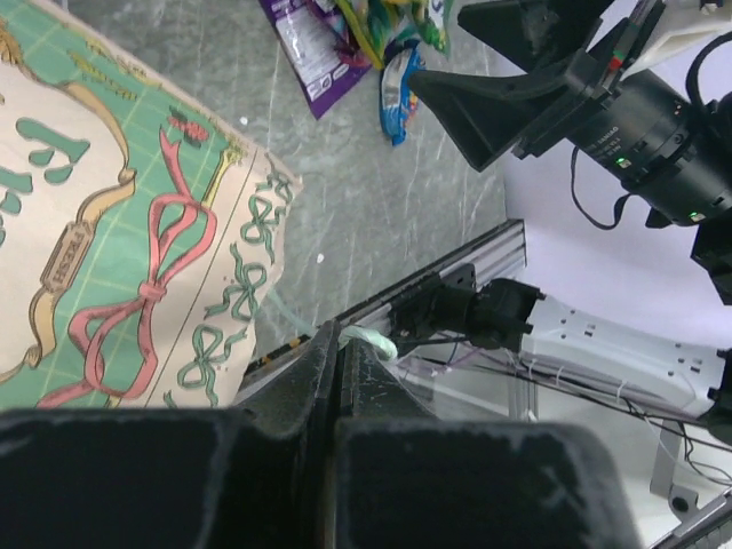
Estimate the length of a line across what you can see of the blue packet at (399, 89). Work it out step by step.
Real size: about 10.9 cm
Endpoints: (390, 139), (408, 41)
Apparent size = sqrt((408 - 390)^2 + (139 - 41)^2) = 100 px
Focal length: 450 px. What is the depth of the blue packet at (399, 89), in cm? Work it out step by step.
Distance = focal length * real size / apparent size = 450 * 10.9 / 100 = 49.0 cm
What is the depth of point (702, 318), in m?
0.694
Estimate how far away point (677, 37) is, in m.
0.211
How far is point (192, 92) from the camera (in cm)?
36.7
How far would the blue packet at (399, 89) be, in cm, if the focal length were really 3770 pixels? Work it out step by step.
Distance = focal length * real size / apparent size = 3770 * 10.9 / 100 = 410.9 cm
